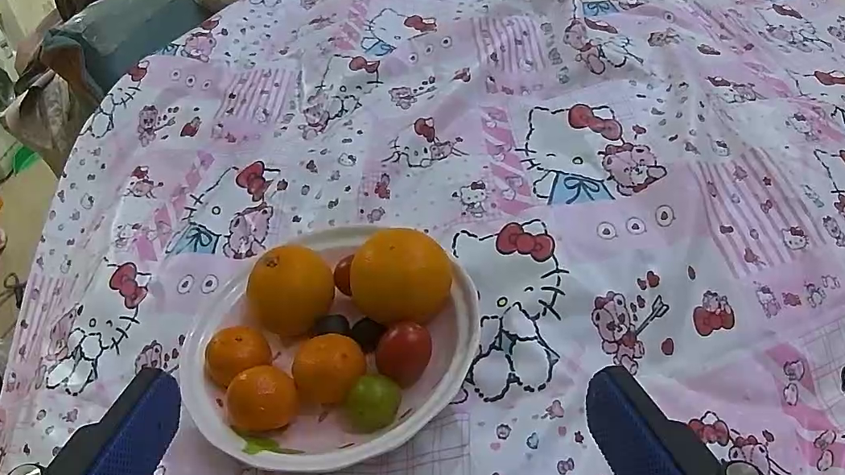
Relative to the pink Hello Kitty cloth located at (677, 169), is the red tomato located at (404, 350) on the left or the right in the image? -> Left
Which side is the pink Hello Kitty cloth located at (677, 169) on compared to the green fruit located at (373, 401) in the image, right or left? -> Right
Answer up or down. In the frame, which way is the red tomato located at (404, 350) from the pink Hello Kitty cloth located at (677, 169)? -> Down
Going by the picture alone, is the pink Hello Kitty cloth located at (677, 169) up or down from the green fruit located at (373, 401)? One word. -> Up
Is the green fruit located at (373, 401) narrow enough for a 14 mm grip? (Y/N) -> N
